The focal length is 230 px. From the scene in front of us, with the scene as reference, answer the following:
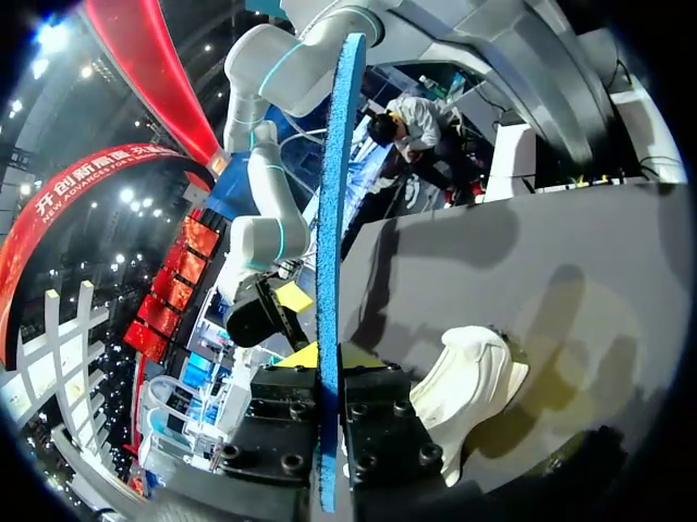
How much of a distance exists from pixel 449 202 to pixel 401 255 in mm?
1376

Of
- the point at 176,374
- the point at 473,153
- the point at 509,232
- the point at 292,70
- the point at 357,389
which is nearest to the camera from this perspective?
the point at 357,389

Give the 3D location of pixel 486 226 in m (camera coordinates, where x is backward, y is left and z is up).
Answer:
(-0.369, -0.274, 0.063)

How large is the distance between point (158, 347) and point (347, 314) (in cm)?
709.5

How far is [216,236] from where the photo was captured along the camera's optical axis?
19.470ft

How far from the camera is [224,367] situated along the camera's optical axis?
16.107ft

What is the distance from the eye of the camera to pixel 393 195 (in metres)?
2.880

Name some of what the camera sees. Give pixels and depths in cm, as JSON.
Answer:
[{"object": "shoe", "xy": [468, 375], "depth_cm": 19.1}, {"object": "insole", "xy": [332, 219], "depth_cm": 7.0}]

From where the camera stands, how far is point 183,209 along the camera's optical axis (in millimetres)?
5458

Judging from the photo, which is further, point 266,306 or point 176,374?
point 176,374

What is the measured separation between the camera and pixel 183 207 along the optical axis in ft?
17.849

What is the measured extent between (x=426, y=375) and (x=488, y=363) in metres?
0.176

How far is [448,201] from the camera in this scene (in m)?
1.707

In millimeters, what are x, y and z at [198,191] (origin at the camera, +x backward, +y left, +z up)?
(-5595, 4123, 1990)

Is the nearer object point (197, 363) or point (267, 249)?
point (267, 249)

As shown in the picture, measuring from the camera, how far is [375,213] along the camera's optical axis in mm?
3057

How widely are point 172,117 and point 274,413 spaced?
18.004 ft

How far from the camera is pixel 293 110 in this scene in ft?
1.006
